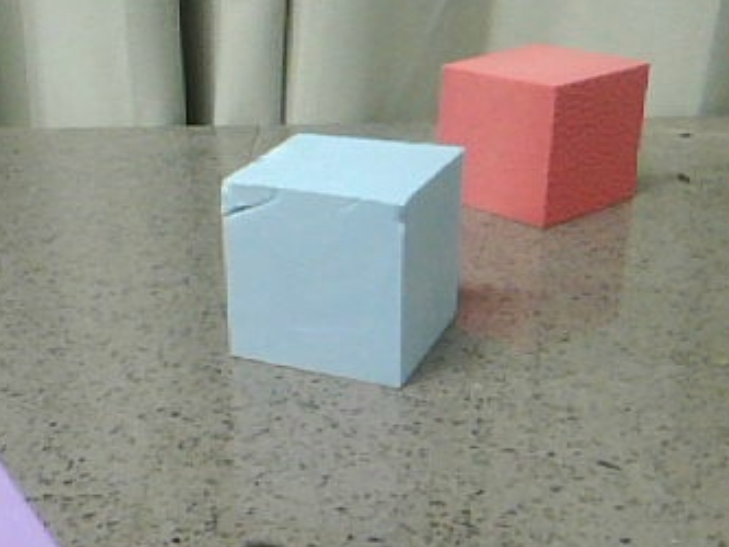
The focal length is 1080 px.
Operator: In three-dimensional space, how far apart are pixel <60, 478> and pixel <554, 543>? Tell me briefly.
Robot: Straight-line distance, pixel <60, 478> to pixel <554, 543>: 0.130 m.
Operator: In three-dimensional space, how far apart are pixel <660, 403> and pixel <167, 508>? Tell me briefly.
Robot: Straight-line distance, pixel <660, 403> to pixel <167, 508>: 0.149 m.
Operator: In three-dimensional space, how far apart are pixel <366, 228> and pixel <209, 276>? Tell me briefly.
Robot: Straight-line distance, pixel <366, 228> to pixel <209, 276>: 0.115 m.
